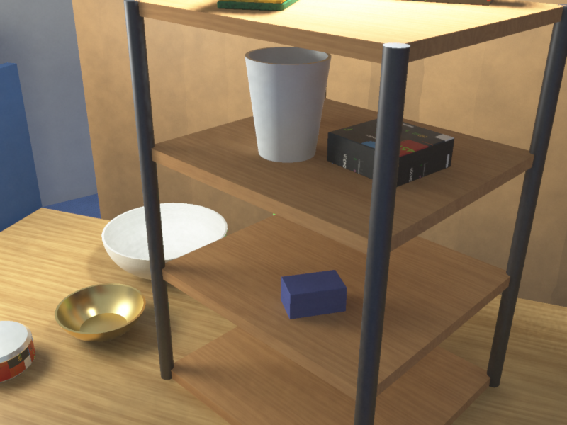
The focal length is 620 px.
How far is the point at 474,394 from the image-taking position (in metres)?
0.696

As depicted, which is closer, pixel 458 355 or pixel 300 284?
pixel 300 284

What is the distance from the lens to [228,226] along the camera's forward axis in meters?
1.238

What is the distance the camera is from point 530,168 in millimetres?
606

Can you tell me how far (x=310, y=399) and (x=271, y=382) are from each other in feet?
0.169

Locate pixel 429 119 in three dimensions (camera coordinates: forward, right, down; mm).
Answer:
(1011, 236, -151)

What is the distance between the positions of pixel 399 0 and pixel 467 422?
17.42 inches

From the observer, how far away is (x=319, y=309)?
23.19 inches

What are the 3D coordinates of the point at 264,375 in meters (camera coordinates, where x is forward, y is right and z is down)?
(0.718, -0.022, 0.188)

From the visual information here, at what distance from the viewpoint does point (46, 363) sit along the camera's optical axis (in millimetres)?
754

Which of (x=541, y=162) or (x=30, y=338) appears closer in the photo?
(x=541, y=162)

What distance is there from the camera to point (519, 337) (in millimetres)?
807

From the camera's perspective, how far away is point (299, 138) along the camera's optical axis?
1.850 ft

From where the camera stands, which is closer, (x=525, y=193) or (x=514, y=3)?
(x=514, y=3)

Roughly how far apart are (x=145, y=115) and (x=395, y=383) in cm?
40.3

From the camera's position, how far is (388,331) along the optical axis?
22.49 inches

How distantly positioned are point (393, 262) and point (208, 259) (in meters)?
0.203
